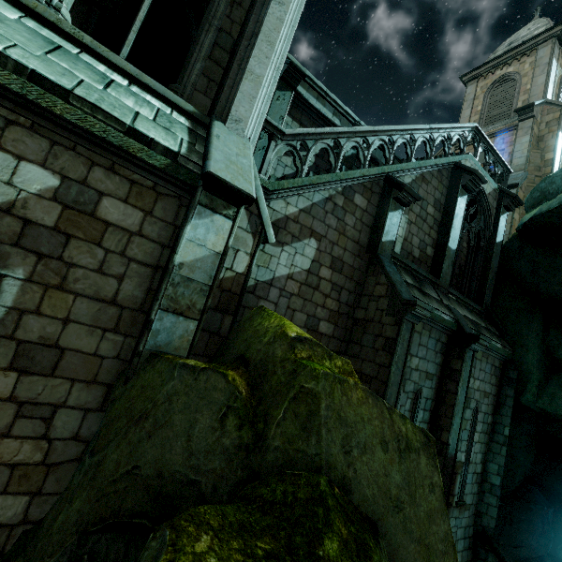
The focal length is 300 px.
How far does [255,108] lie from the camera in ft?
18.2

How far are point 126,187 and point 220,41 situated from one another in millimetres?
3539

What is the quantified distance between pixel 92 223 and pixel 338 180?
577cm

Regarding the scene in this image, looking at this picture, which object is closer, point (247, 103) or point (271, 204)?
point (247, 103)

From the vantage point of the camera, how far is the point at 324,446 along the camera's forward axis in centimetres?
266

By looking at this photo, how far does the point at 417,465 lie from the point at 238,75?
6.40 metres

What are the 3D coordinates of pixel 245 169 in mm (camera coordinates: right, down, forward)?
(-544, -1738, 4673)

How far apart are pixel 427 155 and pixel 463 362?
6659mm

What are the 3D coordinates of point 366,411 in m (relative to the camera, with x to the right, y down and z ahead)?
(0.89, 1.36, 3.10)

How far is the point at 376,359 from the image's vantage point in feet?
23.2

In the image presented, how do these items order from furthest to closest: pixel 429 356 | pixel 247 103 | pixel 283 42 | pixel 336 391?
pixel 429 356 > pixel 283 42 > pixel 247 103 > pixel 336 391

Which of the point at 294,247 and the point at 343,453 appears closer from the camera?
the point at 343,453

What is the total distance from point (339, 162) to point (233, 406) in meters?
6.78

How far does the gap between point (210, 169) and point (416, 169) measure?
790 centimetres

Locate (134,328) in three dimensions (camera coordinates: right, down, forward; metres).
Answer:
(-1.99, 0.64, 4.06)

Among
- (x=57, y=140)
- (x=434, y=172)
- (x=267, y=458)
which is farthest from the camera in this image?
(x=434, y=172)

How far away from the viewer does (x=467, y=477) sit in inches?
383

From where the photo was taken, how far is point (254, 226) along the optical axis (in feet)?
19.0

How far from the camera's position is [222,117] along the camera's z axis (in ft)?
17.1

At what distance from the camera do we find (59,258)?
3622 mm

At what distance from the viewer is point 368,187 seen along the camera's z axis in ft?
28.0

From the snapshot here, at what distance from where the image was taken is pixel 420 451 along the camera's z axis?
3.24 meters
